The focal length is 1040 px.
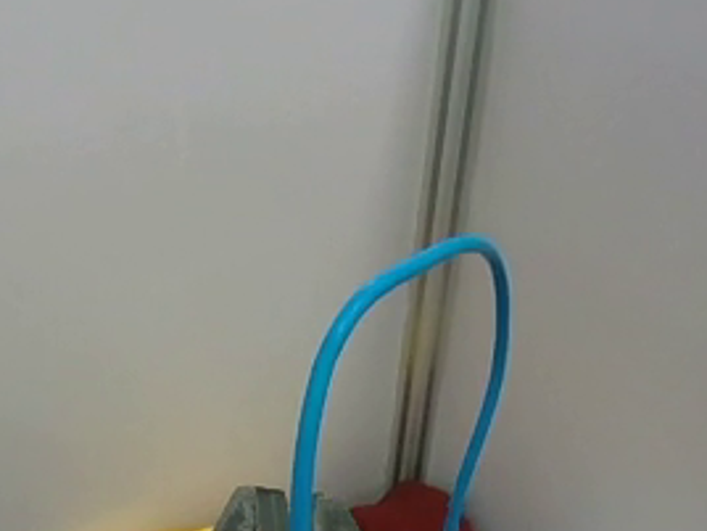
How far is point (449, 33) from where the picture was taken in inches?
32.78

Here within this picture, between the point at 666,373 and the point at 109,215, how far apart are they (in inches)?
16.27

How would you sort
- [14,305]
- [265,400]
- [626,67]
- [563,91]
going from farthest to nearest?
1. [265,400]
2. [563,91]
3. [626,67]
4. [14,305]

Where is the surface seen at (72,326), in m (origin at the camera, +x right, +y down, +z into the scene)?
(-0.198, 0.043, 0.724)

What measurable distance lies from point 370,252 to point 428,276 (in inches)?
2.39

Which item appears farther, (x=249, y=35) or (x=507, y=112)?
(x=507, y=112)

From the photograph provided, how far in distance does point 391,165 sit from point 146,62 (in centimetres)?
24.7

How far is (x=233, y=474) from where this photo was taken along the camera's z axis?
886mm

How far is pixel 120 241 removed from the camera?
72.2 cm

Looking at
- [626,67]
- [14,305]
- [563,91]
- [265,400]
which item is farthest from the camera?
[265,400]

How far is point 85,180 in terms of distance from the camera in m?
0.688

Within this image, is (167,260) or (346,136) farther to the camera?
(346,136)

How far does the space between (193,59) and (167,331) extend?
20.3 centimetres

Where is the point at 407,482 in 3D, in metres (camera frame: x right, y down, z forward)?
(0.052, 0.211, 0.999)

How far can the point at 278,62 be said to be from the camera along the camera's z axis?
2.467 ft

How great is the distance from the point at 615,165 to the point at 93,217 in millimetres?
368

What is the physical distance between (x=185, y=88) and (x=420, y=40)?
8.28 inches

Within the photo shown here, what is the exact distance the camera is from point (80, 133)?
0.673 meters

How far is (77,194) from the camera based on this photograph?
688 millimetres

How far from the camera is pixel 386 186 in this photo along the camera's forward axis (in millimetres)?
867

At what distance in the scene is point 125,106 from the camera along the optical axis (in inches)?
27.04

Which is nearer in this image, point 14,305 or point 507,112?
point 14,305

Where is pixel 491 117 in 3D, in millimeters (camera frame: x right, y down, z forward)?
(108, -115, 841)
